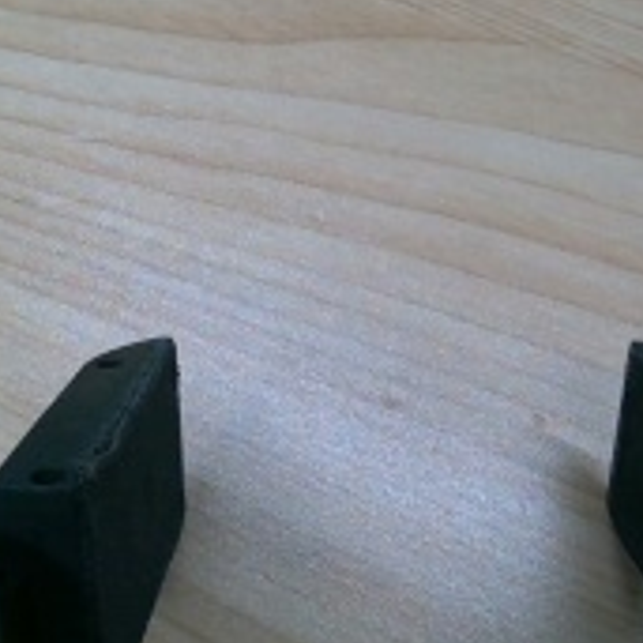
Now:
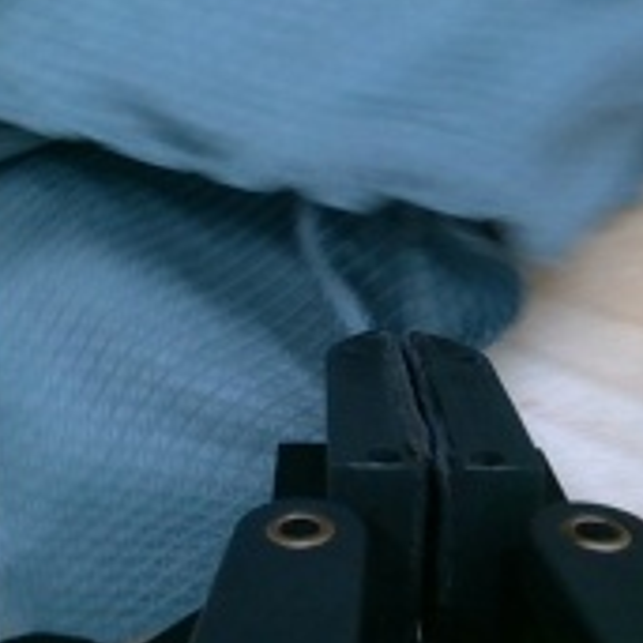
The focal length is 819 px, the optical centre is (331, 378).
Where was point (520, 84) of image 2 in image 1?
out of view
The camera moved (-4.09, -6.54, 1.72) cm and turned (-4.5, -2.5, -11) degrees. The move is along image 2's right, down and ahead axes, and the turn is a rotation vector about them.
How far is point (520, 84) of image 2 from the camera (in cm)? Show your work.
In image 1: out of view, so can't triangulate
Depth ≈ 10.3 cm
